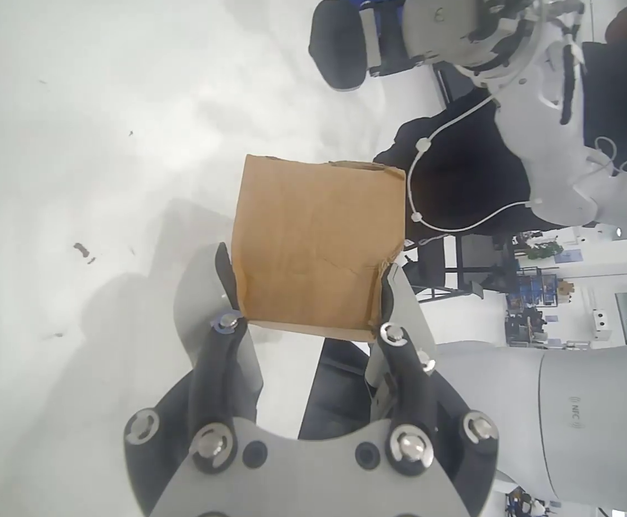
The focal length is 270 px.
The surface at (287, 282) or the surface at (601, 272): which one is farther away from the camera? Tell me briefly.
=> It would be the surface at (601, 272).
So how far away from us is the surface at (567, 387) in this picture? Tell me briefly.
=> It's roughly 0.32 m from the lens.
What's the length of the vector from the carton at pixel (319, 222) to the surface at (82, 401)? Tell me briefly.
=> About 0.15 m apart.
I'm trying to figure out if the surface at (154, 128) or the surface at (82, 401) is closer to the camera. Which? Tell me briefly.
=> Looks like the surface at (82, 401).
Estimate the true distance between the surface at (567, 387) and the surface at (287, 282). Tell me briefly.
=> Around 0.44 m.
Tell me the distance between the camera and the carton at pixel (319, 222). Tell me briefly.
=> The camera is 0.13 m from the carton at pixel (319, 222).
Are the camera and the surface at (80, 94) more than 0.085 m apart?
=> Yep
